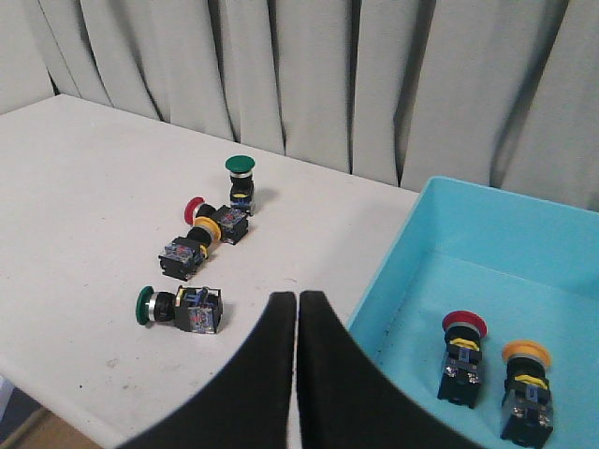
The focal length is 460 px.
- how far away is the spot at <157, 274> from the camera in this shot
- 531mm
- how far away is the spot at <35, 264> from the camera in this shot
- 547mm
- how far away is the spot at <555, 48> from the camera in this shot
- 473mm
